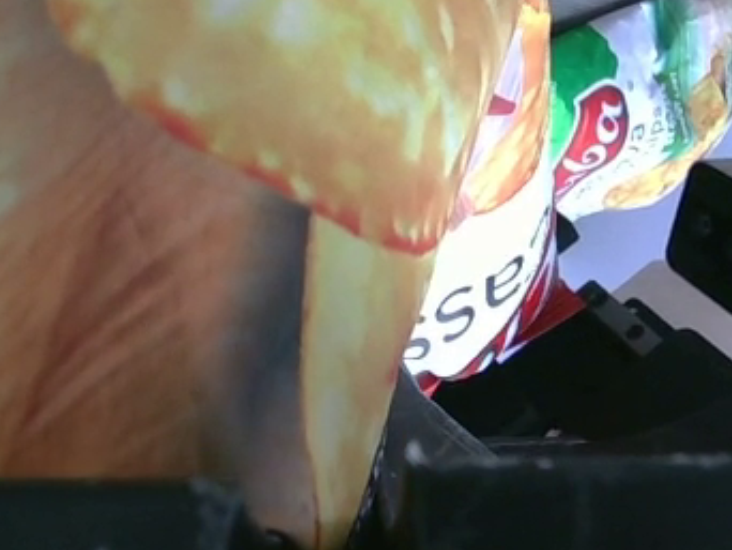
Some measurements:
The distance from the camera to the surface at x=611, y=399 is 236 mm.
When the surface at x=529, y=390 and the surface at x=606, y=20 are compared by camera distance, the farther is the surface at x=606, y=20.
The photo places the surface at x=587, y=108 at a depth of 420 mm.
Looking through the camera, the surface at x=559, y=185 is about 463 mm away.
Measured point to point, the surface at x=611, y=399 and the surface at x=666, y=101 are 297 mm apart.
